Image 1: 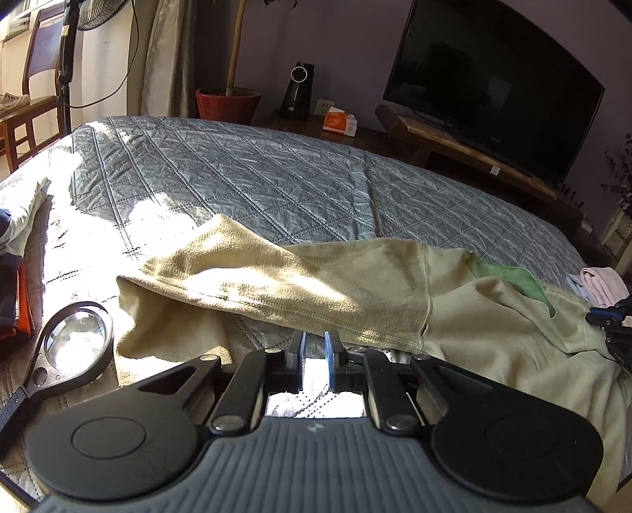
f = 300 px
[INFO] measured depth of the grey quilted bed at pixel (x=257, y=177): 0.393 meters
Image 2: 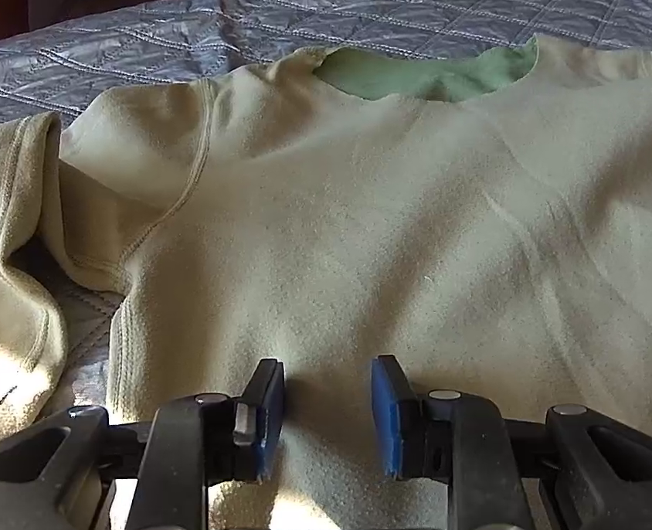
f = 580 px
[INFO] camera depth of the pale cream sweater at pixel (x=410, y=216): 0.220 meters
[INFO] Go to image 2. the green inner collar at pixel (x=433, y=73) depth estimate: 0.324 meters
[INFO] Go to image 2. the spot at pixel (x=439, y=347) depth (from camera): 0.180 meters
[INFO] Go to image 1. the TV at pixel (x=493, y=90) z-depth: 0.884 meters
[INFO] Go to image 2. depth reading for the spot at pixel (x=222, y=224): 0.223 meters
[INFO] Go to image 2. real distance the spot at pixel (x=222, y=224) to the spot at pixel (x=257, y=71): 0.131 meters
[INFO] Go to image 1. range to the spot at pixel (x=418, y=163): 0.999 meters
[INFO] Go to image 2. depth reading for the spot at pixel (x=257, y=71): 0.314 meters
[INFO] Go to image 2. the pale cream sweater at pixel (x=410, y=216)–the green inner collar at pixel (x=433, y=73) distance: 0.144 meters
